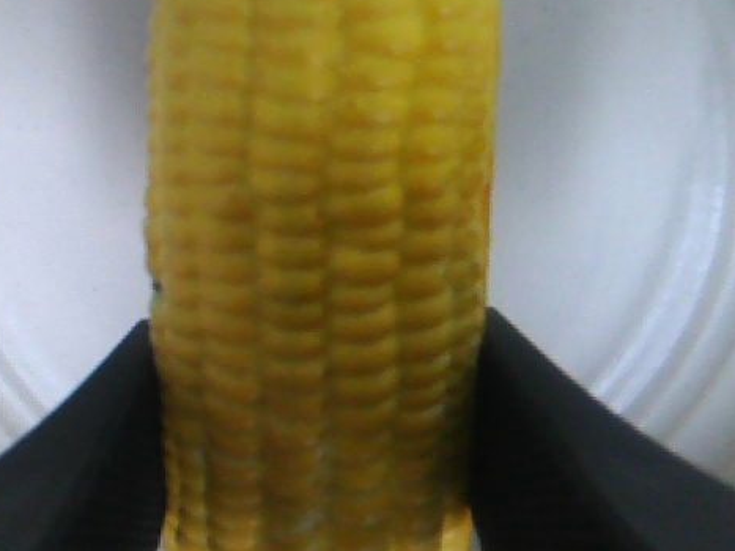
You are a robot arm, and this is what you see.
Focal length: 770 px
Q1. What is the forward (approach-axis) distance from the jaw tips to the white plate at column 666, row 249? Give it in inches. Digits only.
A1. 1.3

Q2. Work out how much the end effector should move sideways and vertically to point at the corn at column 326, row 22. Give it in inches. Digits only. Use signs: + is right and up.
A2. (0.0, 2.2)

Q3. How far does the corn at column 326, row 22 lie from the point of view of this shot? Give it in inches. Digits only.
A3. 3.3

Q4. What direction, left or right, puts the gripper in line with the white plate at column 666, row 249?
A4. right

